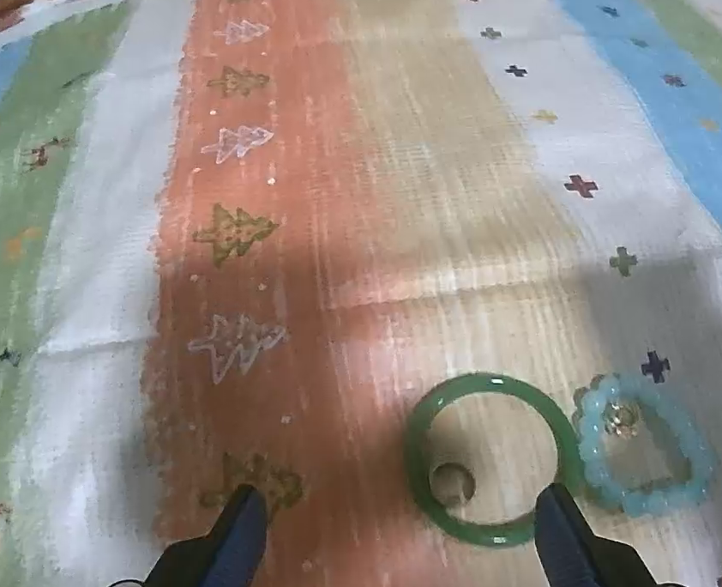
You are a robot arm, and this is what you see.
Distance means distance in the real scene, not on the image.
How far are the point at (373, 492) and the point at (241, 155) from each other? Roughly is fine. Approx. 8 inches
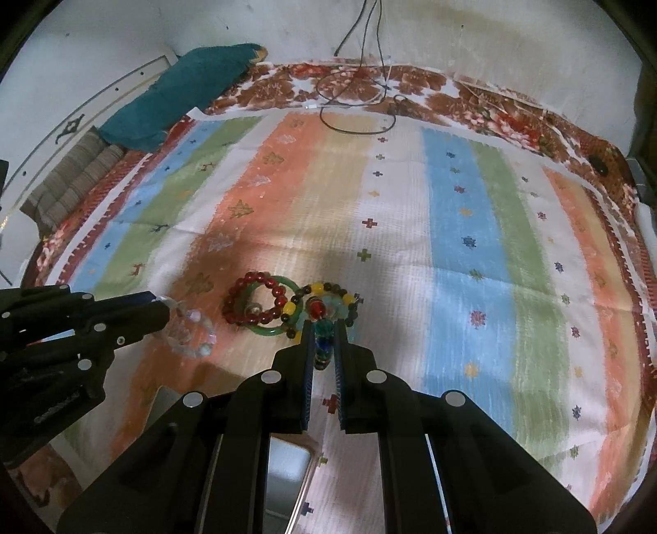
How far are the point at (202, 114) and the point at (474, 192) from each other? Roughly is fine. Approx. 29 inches
